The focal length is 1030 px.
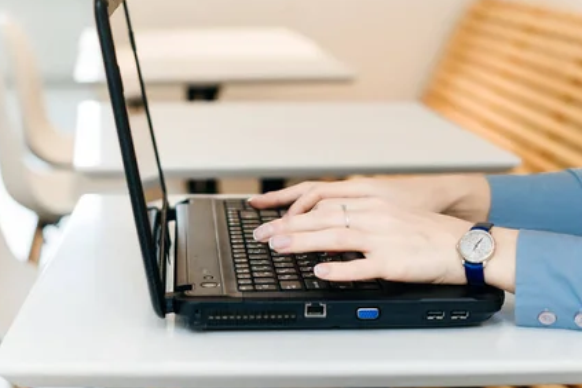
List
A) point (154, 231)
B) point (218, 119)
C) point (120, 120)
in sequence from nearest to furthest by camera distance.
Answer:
1. point (120, 120)
2. point (154, 231)
3. point (218, 119)

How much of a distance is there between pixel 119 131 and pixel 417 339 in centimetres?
37

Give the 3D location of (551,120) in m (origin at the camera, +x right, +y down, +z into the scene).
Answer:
(0.75, -0.21, 3.02)

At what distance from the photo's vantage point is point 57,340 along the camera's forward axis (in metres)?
1.02

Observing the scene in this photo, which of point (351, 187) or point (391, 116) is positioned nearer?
point (351, 187)

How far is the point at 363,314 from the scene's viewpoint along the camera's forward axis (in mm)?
1059

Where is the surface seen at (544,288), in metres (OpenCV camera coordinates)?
(0.27, 0.10, 1.10)

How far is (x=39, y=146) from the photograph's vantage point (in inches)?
128

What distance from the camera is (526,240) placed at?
3.75ft

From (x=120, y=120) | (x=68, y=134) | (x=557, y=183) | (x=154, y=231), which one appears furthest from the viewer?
(x=68, y=134)

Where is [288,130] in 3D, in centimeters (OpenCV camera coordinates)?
(-1, -15, 239)

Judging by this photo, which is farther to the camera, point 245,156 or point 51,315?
point 245,156

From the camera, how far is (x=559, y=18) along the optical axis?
328cm

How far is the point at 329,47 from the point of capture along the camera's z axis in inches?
174

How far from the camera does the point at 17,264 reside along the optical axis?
6.80 ft

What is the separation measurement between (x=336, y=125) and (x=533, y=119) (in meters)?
0.93

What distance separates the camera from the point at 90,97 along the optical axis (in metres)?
6.72

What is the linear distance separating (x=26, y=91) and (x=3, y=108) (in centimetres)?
50

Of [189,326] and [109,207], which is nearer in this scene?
[189,326]

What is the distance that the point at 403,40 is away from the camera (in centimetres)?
441

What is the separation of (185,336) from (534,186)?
0.65 metres

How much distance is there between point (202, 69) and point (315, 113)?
1.85 ft

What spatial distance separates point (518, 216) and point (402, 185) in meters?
0.19
